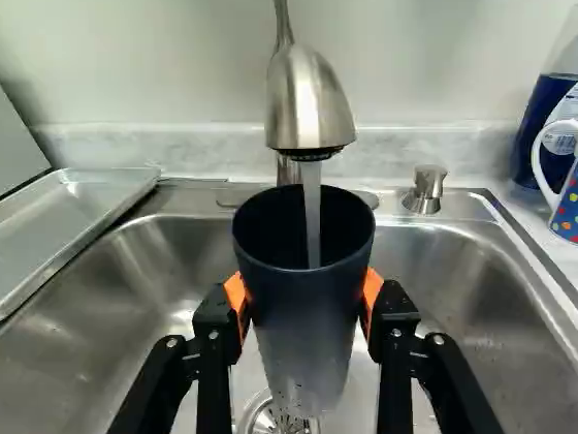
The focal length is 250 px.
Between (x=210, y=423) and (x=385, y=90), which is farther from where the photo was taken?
(x=385, y=90)

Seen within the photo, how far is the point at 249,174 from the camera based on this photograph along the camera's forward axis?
48.2 centimetres

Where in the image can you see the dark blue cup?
[299, 327]

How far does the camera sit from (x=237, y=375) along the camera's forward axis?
0.398 metres

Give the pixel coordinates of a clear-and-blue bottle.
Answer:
[572, 84]

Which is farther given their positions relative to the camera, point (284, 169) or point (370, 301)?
point (284, 169)

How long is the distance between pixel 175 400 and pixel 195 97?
1.492 ft

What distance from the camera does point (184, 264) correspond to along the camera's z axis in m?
0.442

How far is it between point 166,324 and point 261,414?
0.742 feet

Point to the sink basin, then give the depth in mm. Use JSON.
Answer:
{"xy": [473, 310], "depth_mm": 324}

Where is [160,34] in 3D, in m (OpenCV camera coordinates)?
(-0.197, -0.279, 0.399)

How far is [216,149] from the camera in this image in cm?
47.0

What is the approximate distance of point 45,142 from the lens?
515 mm

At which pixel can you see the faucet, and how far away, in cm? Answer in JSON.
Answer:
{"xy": [303, 98], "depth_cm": 13.5}

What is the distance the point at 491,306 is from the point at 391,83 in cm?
34.9

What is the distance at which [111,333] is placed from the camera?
14.22 inches

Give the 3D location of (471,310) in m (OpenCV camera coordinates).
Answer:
(0.258, 0.132, 0.328)

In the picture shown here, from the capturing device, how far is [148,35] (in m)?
0.402

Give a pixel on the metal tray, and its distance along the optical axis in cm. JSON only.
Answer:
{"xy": [51, 222], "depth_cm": 41.3}

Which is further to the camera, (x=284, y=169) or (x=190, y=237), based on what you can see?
(x=190, y=237)

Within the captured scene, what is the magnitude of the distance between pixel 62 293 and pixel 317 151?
359 millimetres

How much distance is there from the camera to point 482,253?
306 mm
